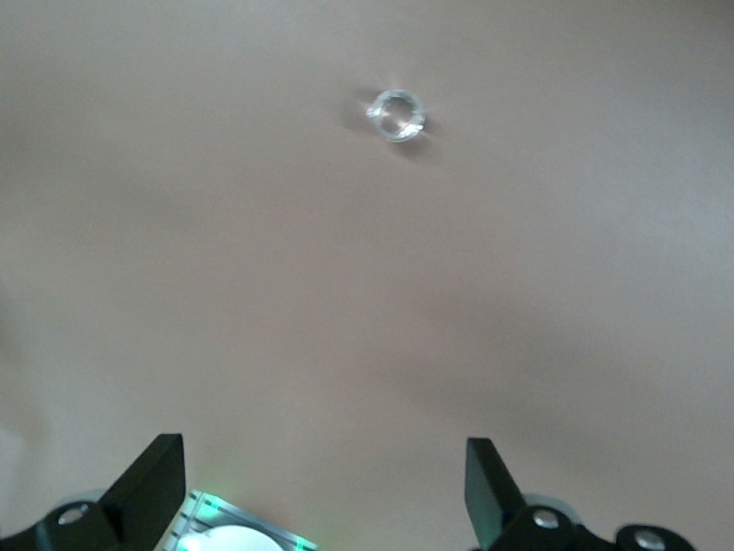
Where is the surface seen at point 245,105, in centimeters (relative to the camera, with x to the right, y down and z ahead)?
(-13.2, -18.4, 51.6)

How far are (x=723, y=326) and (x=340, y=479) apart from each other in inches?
19.65

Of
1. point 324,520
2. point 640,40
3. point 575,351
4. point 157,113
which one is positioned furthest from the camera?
point 324,520

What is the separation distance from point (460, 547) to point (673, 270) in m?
0.46

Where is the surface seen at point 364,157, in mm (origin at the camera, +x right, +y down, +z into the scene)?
(-3, -128, 522)

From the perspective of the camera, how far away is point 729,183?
1.638ft

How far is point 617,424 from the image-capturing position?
23.19 inches

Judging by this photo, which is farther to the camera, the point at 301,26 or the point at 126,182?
the point at 126,182

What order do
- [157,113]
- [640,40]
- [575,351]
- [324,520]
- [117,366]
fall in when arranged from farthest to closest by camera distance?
1. [324,520]
2. [117,366]
3. [575,351]
4. [157,113]
5. [640,40]

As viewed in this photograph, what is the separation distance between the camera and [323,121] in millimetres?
515

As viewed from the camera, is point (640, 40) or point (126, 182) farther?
point (126, 182)

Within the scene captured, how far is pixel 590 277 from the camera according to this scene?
54.0cm

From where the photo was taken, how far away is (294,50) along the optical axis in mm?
496

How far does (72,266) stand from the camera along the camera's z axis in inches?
23.12

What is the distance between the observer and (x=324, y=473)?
646 mm

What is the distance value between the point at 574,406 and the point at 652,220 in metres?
0.23

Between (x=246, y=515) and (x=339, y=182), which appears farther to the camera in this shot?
(x=246, y=515)

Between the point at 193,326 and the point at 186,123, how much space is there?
243 millimetres

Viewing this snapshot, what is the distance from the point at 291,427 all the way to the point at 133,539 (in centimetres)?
53.1

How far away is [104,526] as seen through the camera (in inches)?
4.07

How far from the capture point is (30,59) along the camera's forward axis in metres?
0.52

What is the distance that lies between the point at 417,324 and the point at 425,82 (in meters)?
0.27

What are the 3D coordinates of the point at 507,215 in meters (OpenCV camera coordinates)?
(0.154, -0.065, 0.528)
